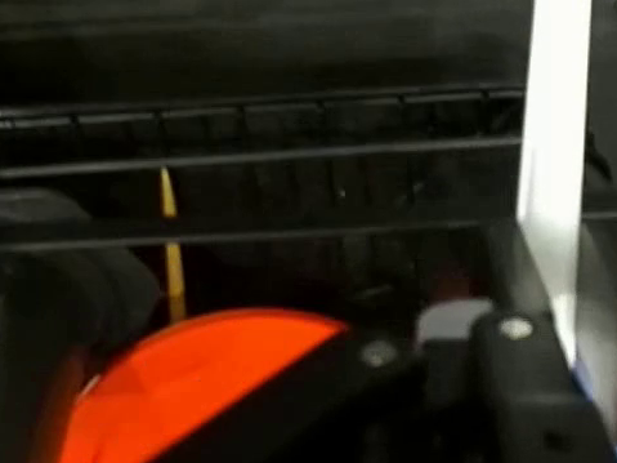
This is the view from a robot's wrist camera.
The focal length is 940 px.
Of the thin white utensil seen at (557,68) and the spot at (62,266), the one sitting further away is the spot at (62,266).
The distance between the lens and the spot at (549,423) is 9.8 centimetres.
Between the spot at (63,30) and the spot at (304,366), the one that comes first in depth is the spot at (304,366).
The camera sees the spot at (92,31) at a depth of 34.6 centimetres.
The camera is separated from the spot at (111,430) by 38.0 centimetres.
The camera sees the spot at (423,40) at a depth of 34.1 centimetres.
